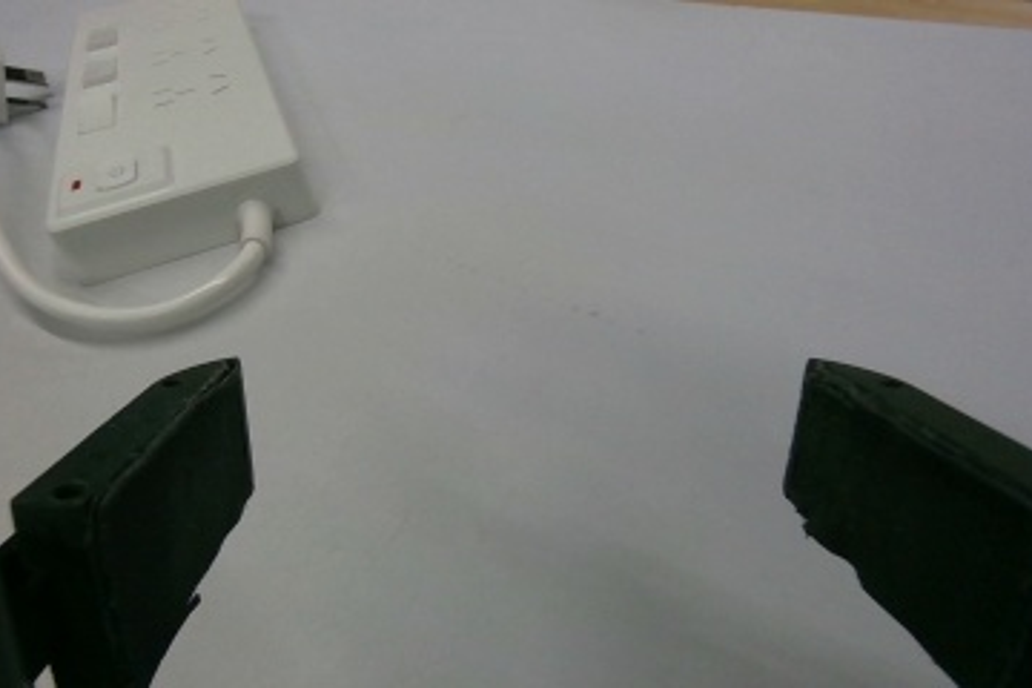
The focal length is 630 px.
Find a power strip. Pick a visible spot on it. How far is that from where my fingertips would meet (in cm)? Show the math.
Where the fingertips would meet: pixel (509, 379), depth ~ 11.2 cm
Power strip: pixel (176, 150), depth ~ 22.4 cm
Ahead = object depth - fingertip depth = 22.4 - 11.2 = 11.2 cm
Right of the fingertips ~ -11.2 cm
Down from the fingertips ~ -7.6 cm
Straight-line distance = sqrt(ahead**2 + right**2 + down**2) = sqrt(11.2**2 + (-11.2)**2 + (-7.6)**2) = 17.6 cm
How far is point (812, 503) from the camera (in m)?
0.088
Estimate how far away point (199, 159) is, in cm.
21.9
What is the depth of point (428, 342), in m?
0.183
